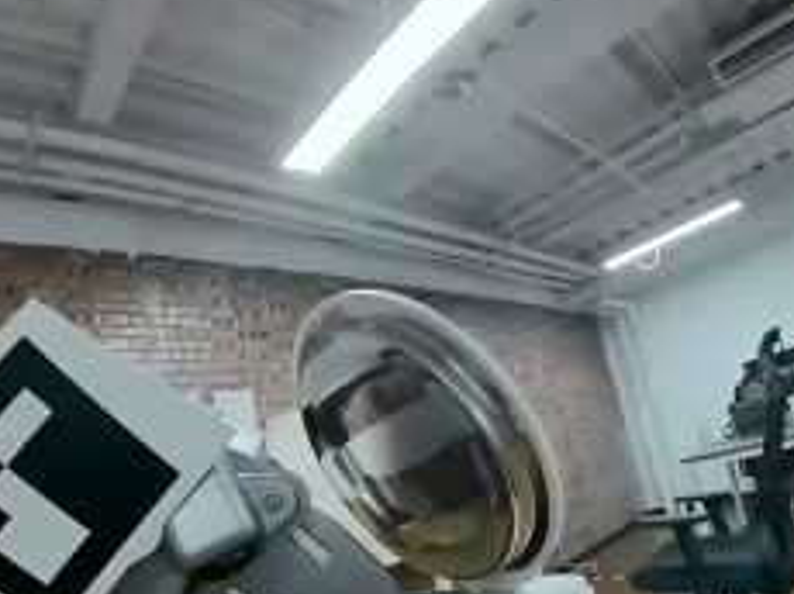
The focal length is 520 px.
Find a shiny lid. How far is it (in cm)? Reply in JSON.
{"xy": [422, 426], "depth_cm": 17.6}
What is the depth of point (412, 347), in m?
0.167
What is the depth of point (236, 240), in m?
2.807
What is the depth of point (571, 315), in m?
5.106
